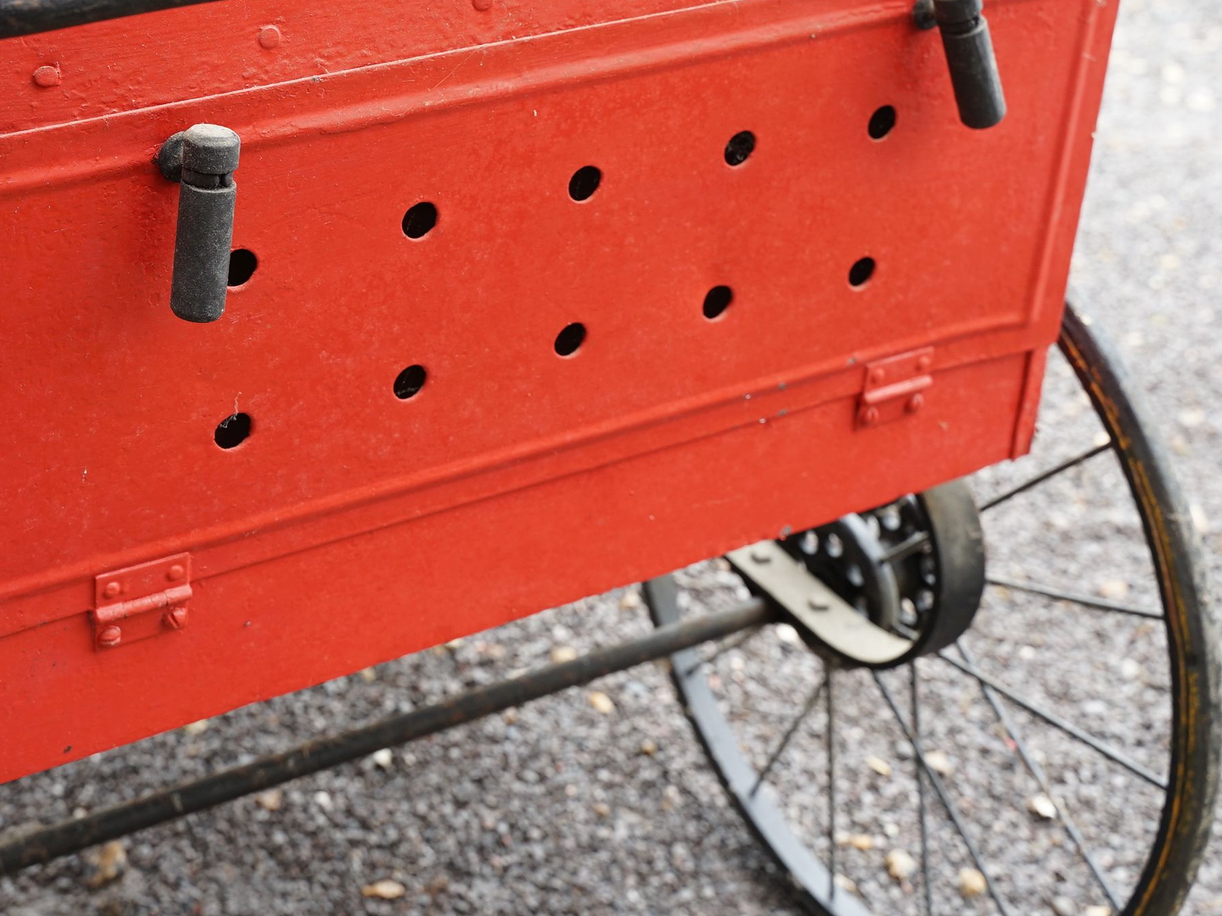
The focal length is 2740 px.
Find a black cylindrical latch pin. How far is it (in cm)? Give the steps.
Location: (200, 217)
Endpoints: (198, 322), (202, 126)
Size in pixels = sqrt((202 - 198)^2 + (322 - 126)^2) = 196 px
Actual size: about 8.2 cm
Distance from the camera = focal length * actual size / size in pixels = 2740 * 8.2 / 196 = 114.6 cm
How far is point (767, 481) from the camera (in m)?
1.503
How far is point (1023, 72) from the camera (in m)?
1.435
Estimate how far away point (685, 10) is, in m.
1.310
